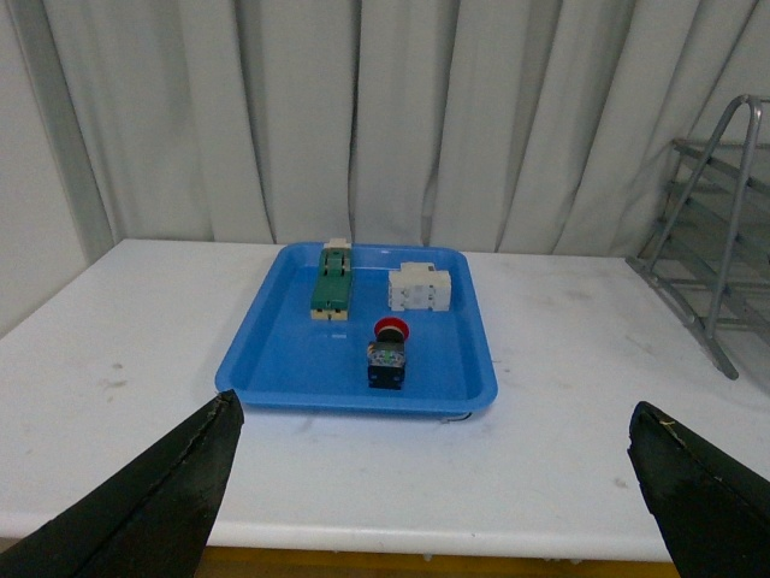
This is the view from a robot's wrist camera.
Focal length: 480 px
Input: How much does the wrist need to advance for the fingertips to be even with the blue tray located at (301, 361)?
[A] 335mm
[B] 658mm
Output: A
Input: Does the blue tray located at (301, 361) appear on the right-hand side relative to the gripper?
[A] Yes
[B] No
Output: B
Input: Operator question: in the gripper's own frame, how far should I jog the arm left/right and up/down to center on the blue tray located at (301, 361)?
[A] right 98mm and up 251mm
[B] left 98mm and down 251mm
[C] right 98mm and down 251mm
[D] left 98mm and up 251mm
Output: B
